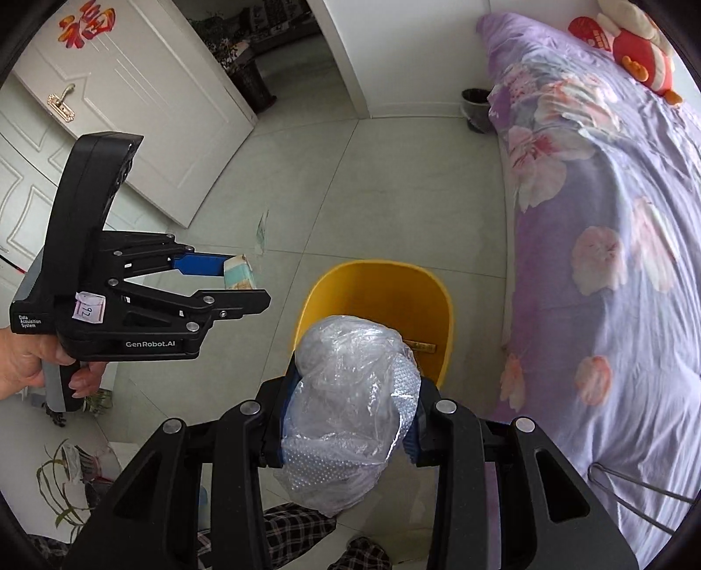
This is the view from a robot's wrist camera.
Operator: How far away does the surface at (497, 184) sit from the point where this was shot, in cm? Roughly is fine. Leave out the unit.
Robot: 78
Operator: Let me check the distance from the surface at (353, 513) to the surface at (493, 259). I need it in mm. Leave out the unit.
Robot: 809
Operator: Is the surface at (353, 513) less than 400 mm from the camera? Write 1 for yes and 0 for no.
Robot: 0
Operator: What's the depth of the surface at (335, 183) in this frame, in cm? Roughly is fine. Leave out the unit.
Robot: 99
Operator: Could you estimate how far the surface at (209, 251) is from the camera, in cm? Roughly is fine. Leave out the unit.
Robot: 108
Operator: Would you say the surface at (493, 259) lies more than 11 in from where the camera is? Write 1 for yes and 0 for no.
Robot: 1
